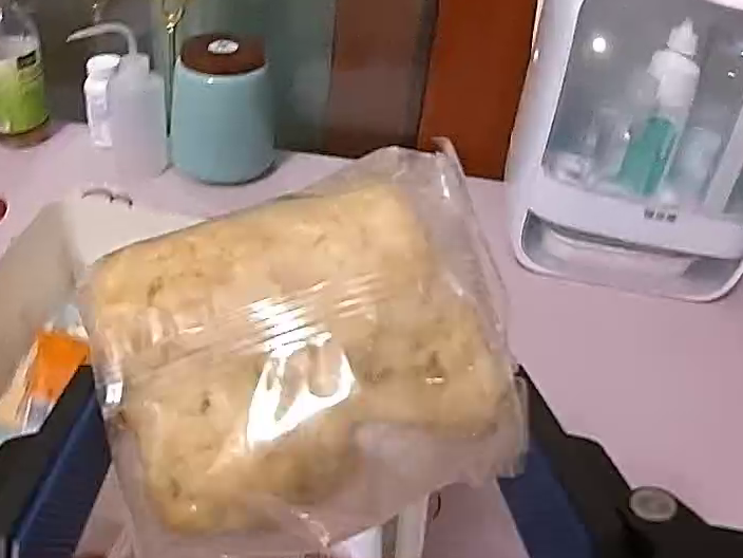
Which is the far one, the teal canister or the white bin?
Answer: teal canister
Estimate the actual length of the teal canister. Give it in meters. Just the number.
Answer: 0.153
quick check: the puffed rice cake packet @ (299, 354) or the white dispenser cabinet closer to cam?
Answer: puffed rice cake packet
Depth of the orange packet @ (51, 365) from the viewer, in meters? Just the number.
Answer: 0.376
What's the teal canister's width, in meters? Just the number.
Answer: 0.100
